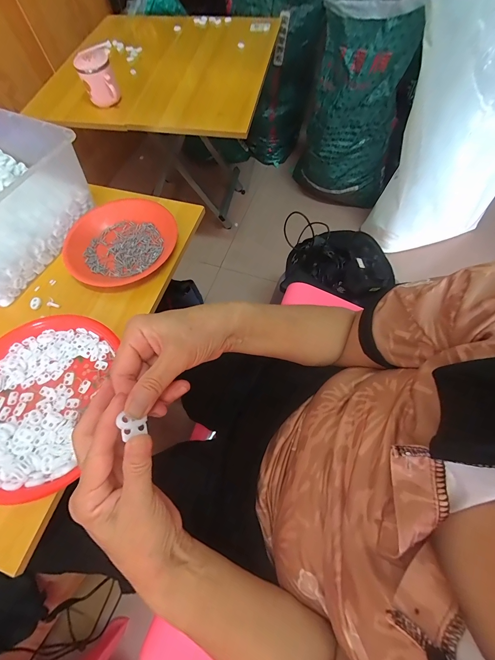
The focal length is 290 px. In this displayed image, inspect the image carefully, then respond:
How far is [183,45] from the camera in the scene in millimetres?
920

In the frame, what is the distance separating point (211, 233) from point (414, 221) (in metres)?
0.740

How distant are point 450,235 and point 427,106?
0.396m

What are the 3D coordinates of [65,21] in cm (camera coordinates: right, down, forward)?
(-55.9, -94.7, 84.2)

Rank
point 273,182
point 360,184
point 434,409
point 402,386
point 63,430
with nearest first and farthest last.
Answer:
point 434,409 < point 402,386 < point 63,430 < point 360,184 < point 273,182

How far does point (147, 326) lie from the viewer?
233mm

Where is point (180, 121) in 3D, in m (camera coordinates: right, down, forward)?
(-0.294, -0.911, 1.218)

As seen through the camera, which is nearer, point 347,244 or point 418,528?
point 418,528

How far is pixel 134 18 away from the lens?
91.5 centimetres

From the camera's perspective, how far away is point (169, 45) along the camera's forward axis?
37.38 inches

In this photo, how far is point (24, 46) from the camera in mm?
782

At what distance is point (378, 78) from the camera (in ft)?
2.454

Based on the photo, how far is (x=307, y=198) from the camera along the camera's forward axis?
3.818 ft

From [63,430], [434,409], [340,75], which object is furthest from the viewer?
[340,75]

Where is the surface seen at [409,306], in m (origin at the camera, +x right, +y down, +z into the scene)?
(0.150, -0.022, 0.269)

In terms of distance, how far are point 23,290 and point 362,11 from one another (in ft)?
3.128

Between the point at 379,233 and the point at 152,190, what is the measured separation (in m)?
0.943

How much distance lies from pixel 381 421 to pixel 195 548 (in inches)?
7.73

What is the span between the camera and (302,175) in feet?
3.564

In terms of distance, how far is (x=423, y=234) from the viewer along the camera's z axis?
38.39 inches

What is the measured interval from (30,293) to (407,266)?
120.5cm

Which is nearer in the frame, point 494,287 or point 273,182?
point 494,287

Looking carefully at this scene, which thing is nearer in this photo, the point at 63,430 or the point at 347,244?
the point at 63,430
